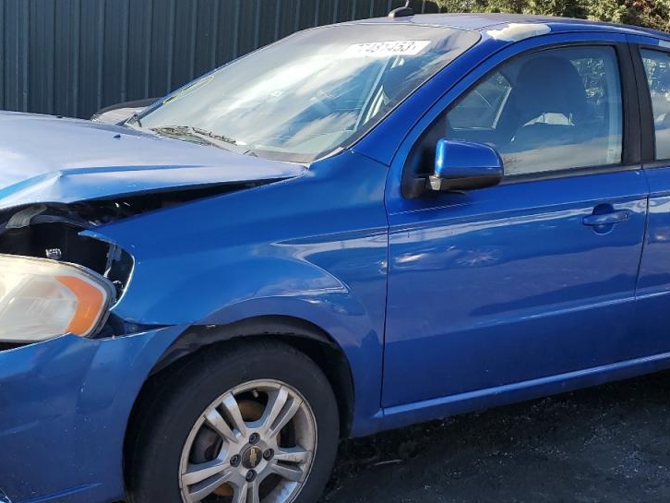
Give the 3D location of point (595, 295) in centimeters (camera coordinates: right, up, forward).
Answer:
(106, -18, 399)

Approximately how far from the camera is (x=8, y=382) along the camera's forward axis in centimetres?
269

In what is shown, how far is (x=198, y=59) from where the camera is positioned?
13322 mm

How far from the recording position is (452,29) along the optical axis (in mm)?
4062

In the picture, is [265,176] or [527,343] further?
[527,343]

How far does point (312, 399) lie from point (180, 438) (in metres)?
0.49

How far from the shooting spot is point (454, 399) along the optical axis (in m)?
3.67

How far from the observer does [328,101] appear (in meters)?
3.83

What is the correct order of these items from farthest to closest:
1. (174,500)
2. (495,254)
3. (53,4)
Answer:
1. (53,4)
2. (495,254)
3. (174,500)

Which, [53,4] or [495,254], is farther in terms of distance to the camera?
[53,4]

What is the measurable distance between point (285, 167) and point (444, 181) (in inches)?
21.5

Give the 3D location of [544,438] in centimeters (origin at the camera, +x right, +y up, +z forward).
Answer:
(93, -84, 436)

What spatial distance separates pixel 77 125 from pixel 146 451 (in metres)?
1.72

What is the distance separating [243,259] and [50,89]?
33.1 feet

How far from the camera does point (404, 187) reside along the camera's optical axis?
3.41 m

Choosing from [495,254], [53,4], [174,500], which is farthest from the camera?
[53,4]

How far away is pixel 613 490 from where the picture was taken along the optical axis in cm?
390

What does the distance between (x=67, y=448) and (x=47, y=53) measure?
10.3 metres

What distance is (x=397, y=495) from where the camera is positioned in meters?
3.70

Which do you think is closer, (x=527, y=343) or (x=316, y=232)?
(x=316, y=232)

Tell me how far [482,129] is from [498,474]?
4.54 ft

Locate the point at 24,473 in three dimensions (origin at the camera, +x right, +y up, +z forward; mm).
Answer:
(-885, -631, 2752)

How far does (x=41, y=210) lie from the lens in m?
2.97
